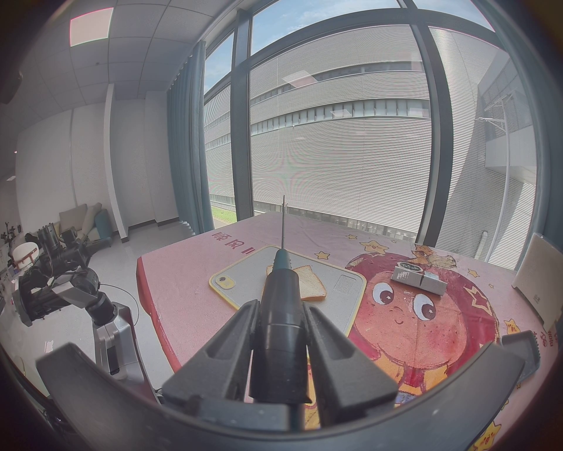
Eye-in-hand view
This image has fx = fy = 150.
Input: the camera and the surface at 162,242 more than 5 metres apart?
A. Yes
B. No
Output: B.
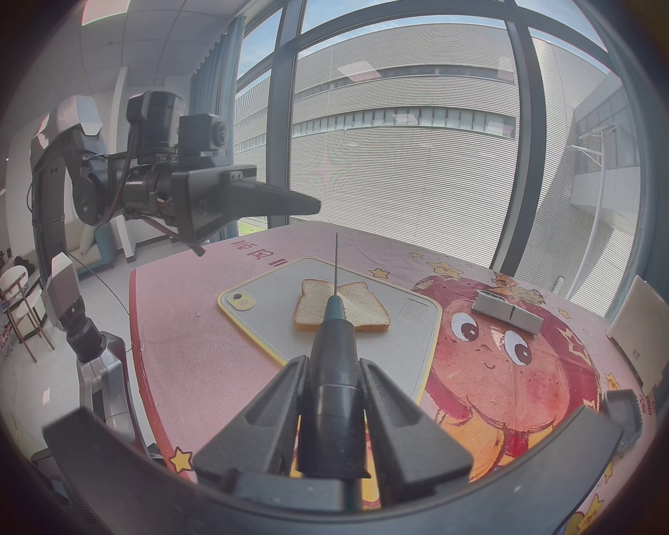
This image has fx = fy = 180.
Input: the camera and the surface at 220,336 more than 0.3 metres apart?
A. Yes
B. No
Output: B.
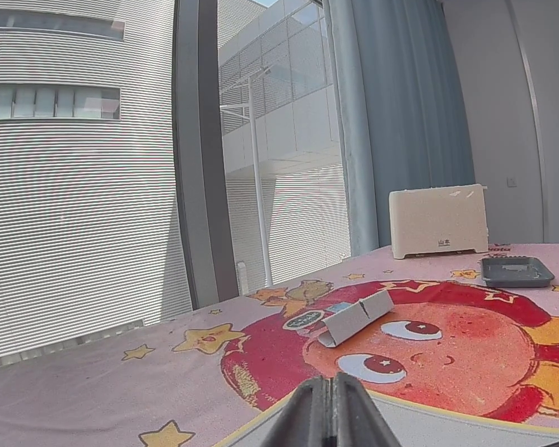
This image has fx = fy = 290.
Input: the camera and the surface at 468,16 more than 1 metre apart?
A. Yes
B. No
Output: A.
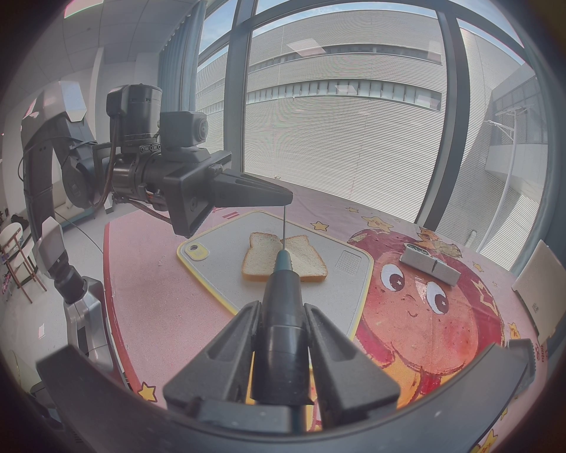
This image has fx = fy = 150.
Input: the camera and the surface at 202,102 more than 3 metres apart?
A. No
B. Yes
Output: A.
